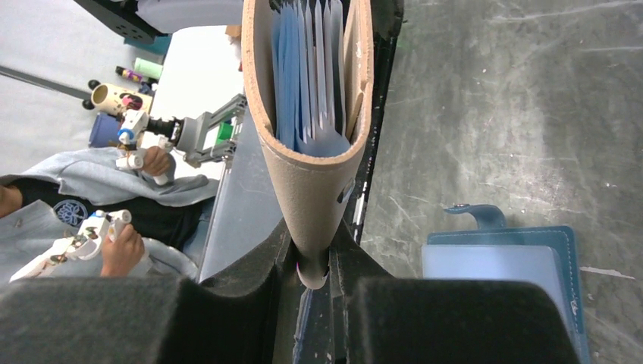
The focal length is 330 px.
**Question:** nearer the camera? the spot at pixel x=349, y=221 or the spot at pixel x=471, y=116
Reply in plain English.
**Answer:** The spot at pixel x=471, y=116 is nearer the lens.

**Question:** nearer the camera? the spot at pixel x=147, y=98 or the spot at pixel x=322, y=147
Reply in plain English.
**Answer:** The spot at pixel x=322, y=147 is nearer the lens.

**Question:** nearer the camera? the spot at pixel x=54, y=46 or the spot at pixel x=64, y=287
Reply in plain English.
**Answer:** The spot at pixel x=64, y=287 is nearer the lens.

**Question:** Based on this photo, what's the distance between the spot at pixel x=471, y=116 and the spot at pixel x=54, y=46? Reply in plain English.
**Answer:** About 2793 millimeters apart.

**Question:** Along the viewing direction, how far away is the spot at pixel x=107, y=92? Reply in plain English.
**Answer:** 2159 millimeters, roughly.

